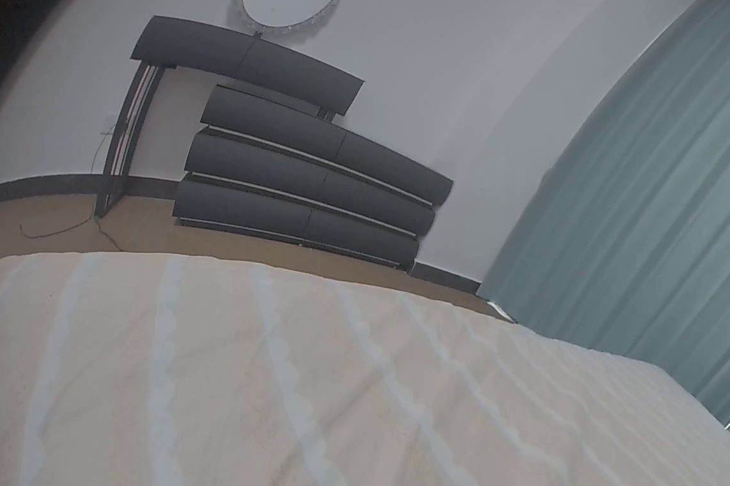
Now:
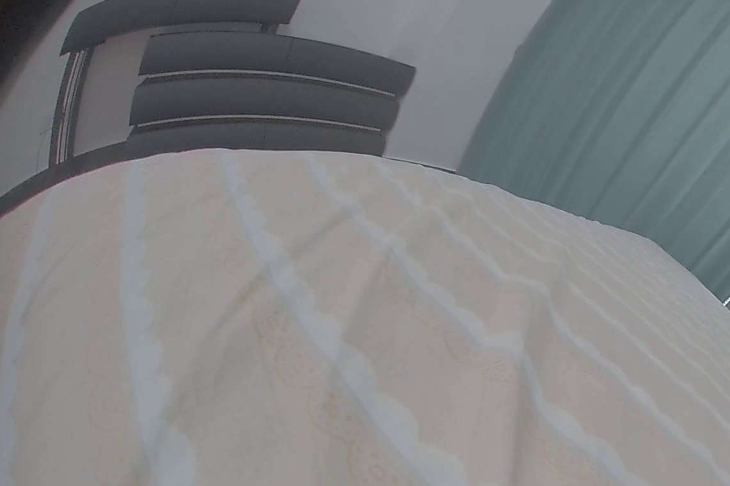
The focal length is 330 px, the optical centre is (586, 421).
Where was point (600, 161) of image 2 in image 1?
[614, 287]
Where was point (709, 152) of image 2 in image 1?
[714, 281]
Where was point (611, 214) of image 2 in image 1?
[622, 338]
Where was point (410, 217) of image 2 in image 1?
[438, 377]
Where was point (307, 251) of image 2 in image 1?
[339, 425]
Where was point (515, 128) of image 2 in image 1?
[539, 250]
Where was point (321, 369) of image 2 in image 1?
out of view
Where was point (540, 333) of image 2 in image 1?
out of view
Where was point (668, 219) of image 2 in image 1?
[675, 344]
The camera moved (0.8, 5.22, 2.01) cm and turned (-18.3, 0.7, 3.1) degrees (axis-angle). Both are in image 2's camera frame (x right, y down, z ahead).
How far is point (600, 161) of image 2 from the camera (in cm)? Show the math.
In image 1: (614, 287)
Lens distortion: too large to triangulate
Depth by eye ≈ 123.3 cm
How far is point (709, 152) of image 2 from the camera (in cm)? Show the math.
In image 1: (714, 281)
Lens distortion: too large to triangulate
Depth by eye ≈ 102.3 cm
